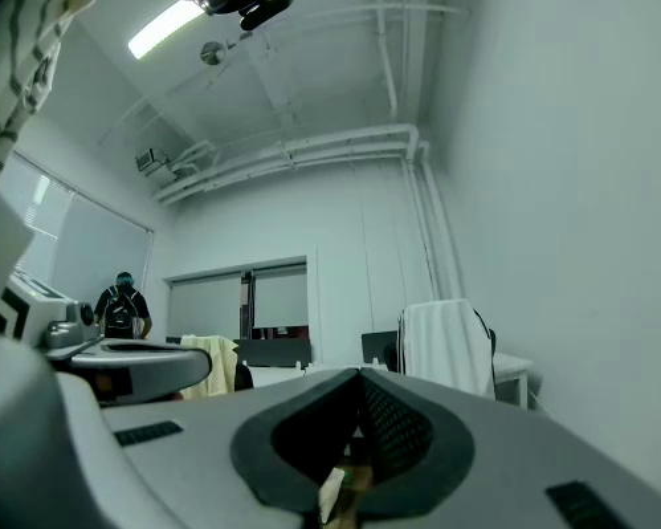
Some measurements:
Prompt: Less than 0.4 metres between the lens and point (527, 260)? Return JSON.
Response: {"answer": false}

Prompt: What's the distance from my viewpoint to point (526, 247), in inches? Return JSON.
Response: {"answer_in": 33.1}

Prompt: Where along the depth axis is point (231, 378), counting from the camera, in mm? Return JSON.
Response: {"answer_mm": 893}

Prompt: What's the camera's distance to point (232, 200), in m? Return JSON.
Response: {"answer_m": 2.495}

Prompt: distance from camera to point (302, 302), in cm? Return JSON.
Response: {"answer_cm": 199.4}

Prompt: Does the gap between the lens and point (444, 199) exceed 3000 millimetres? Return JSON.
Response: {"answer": false}

